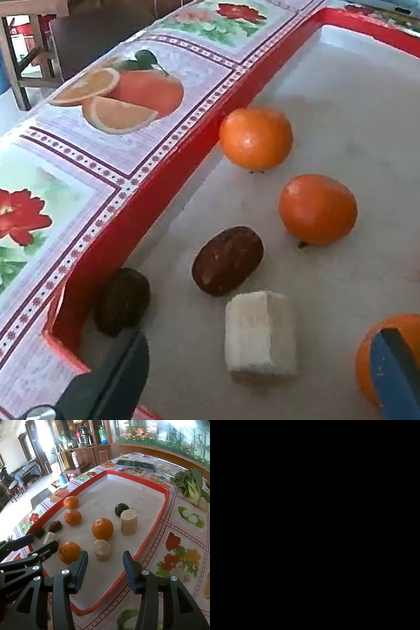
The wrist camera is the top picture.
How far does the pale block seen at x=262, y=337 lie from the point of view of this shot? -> 13.0cm
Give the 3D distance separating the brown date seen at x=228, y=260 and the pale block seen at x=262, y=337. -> 3.7cm
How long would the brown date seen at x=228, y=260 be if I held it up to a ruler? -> 3.2cm
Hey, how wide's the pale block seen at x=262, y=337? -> 2.4cm
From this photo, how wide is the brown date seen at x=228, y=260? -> 2.1cm
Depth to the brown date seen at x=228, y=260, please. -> 15.6cm
